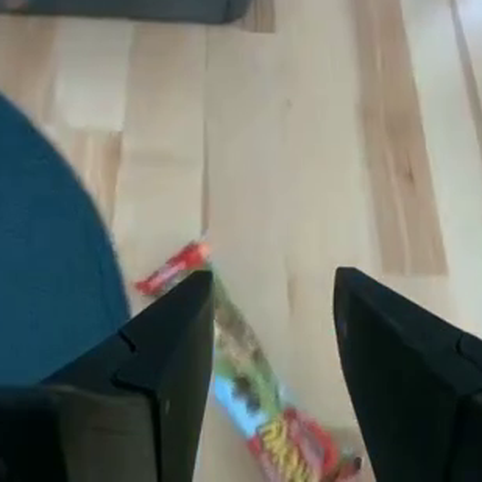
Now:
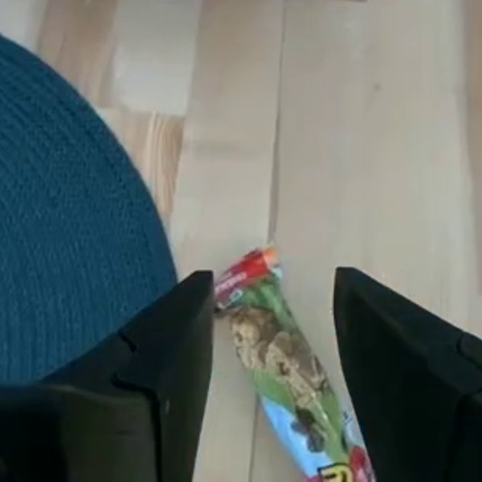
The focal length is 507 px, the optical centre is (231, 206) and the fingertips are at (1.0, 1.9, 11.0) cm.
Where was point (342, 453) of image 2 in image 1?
[276, 411]
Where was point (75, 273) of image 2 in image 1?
[27, 271]
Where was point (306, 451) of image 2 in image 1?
[245, 414]
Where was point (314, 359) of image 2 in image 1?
[248, 330]
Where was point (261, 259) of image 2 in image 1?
[196, 251]
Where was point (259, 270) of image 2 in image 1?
[195, 260]
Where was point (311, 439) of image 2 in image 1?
[249, 402]
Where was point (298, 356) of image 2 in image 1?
[234, 328]
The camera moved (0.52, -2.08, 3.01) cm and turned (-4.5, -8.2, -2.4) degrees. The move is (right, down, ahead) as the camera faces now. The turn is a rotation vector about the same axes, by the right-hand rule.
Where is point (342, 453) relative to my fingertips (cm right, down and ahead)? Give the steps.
Same point in image 1: (276, 411)
Lens distortion: small
Without the rotation = (276, 411) rotated by (4.5, 8.2, 2.4) degrees = (340, 373)
Disparity in y = 373 - 453 = -80 px
Pixels from centre = 373 - 206 = 167 px
Depth = (focal length * move down - pixels from centre * move ahead) / disparity = (507 * (-2.08) - 167 * 3.01) / (-80) = (-1054.56 - 502.67) / (-80) = -1557.23 / (-80) = 19.5 cm
Right of the camera = (x - centre x) * depth / focal length = (342 - 231) * 19.5 / 507 = 4.3 cm
Down from the camera = (y - centre y) * depth / focal length = (453 - 206) * 19.5 / 507 = 9.5 cm
From the fingertips = (right, down, depth) - fingertips = (4.3, 9.5, 19.5) - (1.0, 1.9, 11.0) = (3.3, 7.6, 8.5) cm
Between the fingers? no
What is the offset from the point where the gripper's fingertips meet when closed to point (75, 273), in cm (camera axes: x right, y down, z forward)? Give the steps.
Same point in image 1: (27, 271)
Lens distortion: small
Without the rotation = (27, 271) rotated by (4.5, 8.2, 2.4) degrees = (107, 222)
Disparity in y = 222 - 273 = -51 px
Pixels from centre = 222 - 206 = 16 px
Depth = (focal length * move down - pixels from centre * move ahead) / disparity = (507 * (-2.08) - 16 * 3.01) / (-51) = (-1054.56 - 48.16) / (-51) = -1102.72 / (-51) = 21.6 cm
Right of the camera = (x - centre x) * depth / focal length = (75 - 231) * 21.6 / 507 = -6.6 cm
Down from the camera = (y - centre y) * depth / focal length = (273 - 206) * 21.6 / 507 = 2.9 cm
From the fingertips = (right, down, depth) - fingertips = (-6.6, 2.9, 21.6) - (1.0, 1.9, 11.0) = (-7.6, 1.0, 10.6) cm
Between the fingers? no
